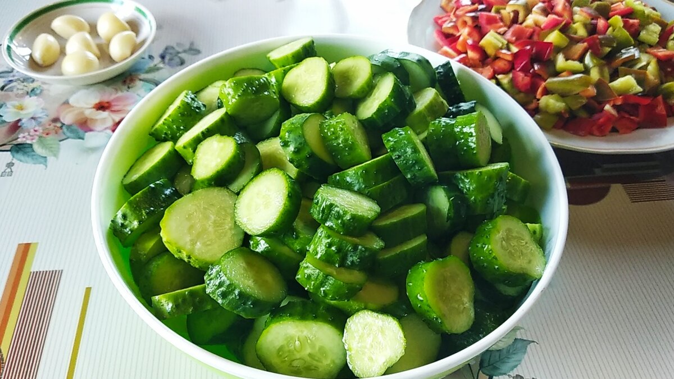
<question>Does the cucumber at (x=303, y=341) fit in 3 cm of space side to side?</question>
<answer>no</answer>
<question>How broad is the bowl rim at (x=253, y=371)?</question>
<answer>About 25.0 cm, judging by the image.</answer>
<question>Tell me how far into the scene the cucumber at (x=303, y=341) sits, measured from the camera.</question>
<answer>Around 37.3 cm.</answer>
